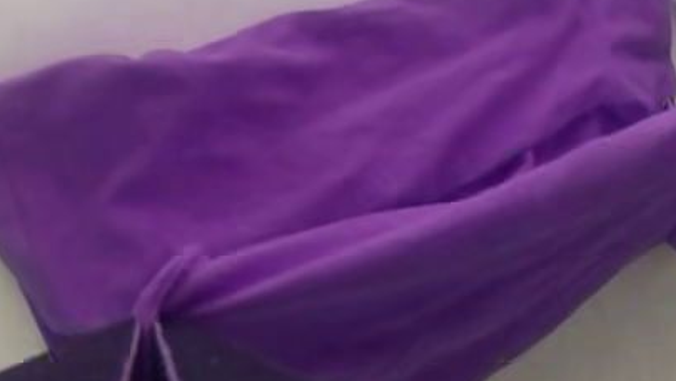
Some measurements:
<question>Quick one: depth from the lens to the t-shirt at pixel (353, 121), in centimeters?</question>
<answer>26.8</answer>
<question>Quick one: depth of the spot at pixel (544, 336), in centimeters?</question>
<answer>31.8</answer>
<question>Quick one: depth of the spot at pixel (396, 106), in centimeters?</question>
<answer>28.2</answer>
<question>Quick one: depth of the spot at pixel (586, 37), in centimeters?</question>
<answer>38.6</answer>
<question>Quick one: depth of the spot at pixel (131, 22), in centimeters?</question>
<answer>26.0</answer>
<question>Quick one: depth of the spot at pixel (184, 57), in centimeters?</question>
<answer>23.4</answer>
